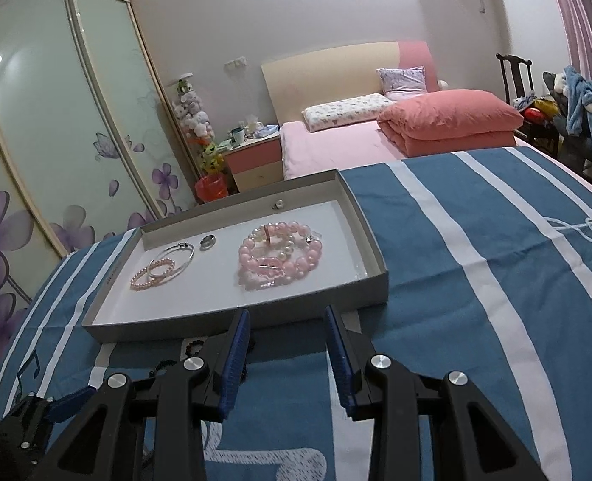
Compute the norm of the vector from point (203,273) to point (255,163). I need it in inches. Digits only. 71.4
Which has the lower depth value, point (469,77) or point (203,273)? point (203,273)
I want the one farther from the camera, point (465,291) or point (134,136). point (134,136)
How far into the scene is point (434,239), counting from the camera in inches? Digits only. 9.5
